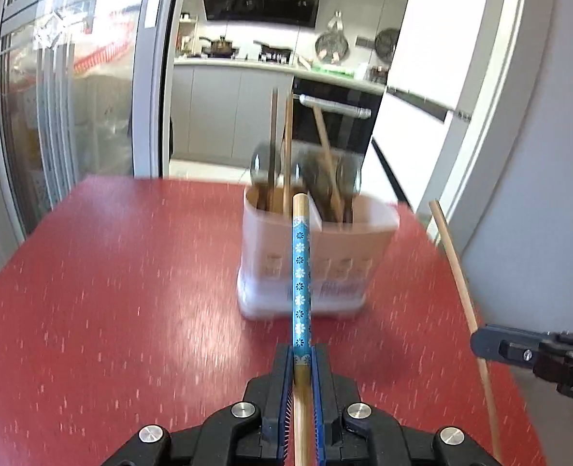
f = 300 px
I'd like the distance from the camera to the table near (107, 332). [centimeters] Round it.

27 centimeters.

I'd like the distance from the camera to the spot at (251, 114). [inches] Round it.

75 inches.

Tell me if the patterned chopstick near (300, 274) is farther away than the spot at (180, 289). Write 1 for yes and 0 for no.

0

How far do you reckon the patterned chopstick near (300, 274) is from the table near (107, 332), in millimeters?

259 millimeters.

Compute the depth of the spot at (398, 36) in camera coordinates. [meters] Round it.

1.84 meters.

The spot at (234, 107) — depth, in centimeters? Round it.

188 centimeters.

